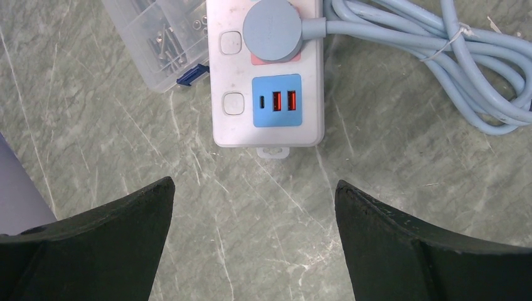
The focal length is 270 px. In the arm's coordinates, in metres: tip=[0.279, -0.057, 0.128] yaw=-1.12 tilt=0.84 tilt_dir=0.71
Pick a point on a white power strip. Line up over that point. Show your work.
White power strip: pixel (266, 95)
Spot straight below the gripper: (293, 160)
Gap right in the image ≈ -0.005 m
Gap up in the image ≈ 0.052 m
Image right, in the arm's axes = (cos(yaw), sin(yaw)) = (cos(-1.12), sin(-1.12)) = (0.436, -0.900)
Image up, in the arm's axes = (-sin(yaw), cos(yaw)) = (0.900, 0.436)
Move = gap right * image right + gap up * image up = -0.005 * (0.436, -0.900) + 0.052 * (0.900, 0.436) = (0.045, 0.027) m
New position = tip + move = (0.279, -0.057) + (0.045, 0.027) = (0.324, -0.030) m
Length of the move = sqrt(0.045^2 + 0.027^2) = 0.052 m
Lined up before moving (within 0.02 m)? 0.052 >= 0.02, so no
